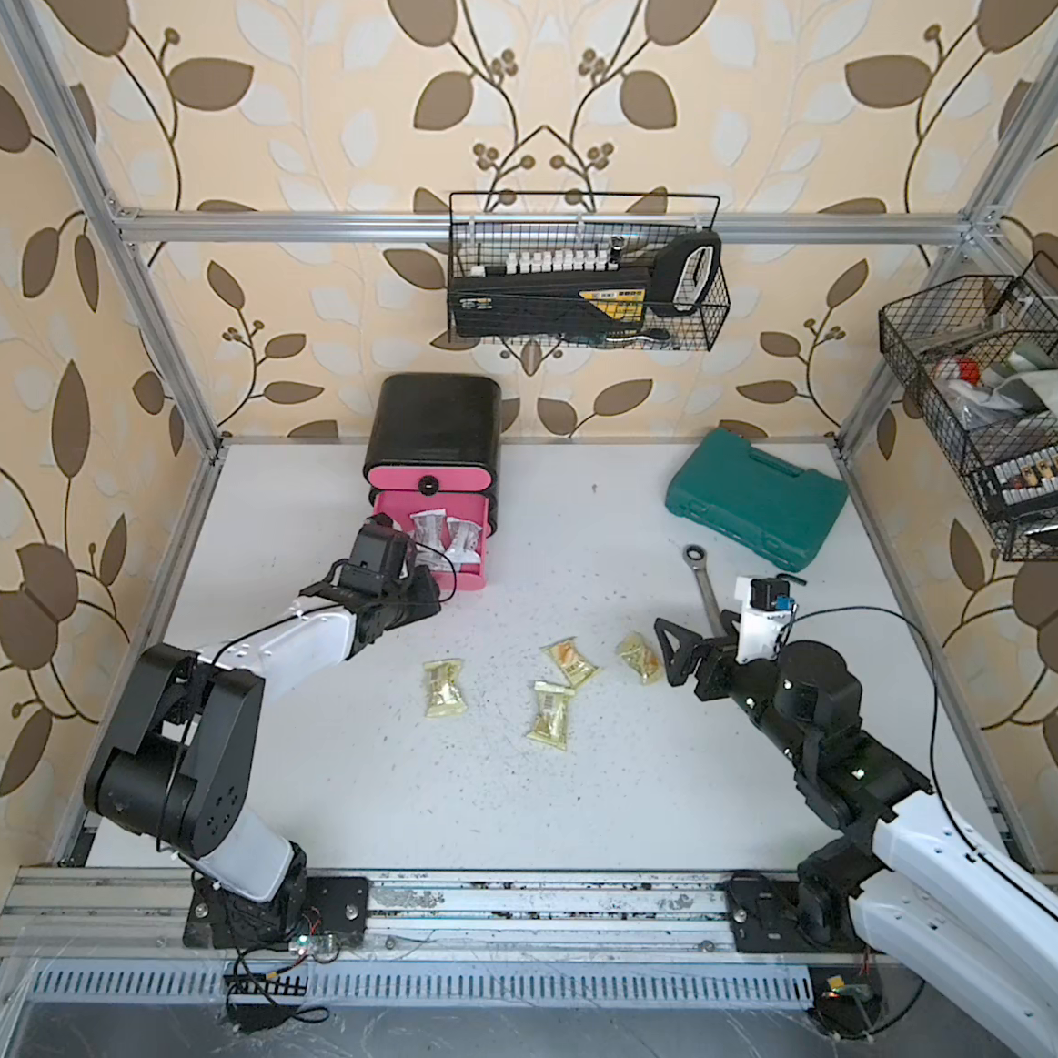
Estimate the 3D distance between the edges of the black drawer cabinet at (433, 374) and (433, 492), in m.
0.231
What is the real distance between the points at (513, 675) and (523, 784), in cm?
14.7
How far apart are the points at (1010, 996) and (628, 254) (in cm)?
87.9
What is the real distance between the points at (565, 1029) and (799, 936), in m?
0.273
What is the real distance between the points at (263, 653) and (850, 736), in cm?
52.9
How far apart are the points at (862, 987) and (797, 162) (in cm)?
98.3
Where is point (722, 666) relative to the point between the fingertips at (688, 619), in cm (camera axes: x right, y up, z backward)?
0.6, -3.2, 10.3
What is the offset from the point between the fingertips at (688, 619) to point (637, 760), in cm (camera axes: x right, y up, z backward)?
-4.9, -19.2, -5.7
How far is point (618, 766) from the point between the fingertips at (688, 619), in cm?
21.8
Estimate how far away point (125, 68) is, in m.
0.806
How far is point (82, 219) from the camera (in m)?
0.906
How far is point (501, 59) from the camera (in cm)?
79.2
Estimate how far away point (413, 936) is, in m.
0.744
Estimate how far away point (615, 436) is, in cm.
125.3
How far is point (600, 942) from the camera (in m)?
0.743
